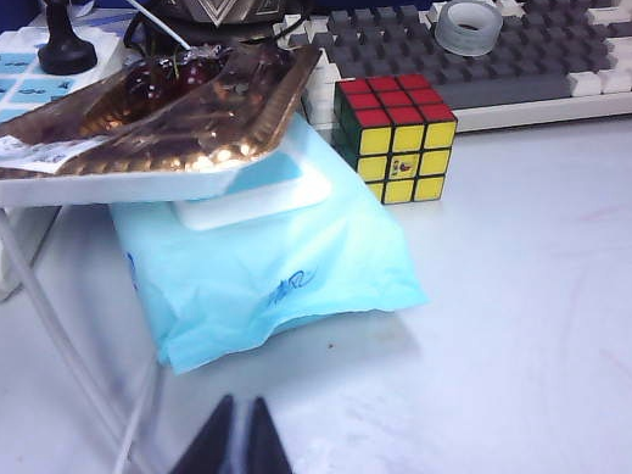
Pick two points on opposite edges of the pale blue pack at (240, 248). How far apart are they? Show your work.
True size ≈ 11.8 cm
Edges: (134, 284), (379, 202)
Size in the image = √((379 − 134)² + (284 − 202)²) = 258 px
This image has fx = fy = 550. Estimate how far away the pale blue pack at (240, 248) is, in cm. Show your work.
Distance from the camera = focal length × true size / size in the image = 550 × 11.8 / 258 = 25.2 cm
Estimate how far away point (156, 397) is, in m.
0.234
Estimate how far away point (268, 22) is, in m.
0.454
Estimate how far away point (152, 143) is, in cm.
19.6
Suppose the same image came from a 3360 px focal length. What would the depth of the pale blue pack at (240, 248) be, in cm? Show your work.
Distance from the camera = focal length × true size / size in the image = 3360 × 11.8 / 258 = 153.7 cm
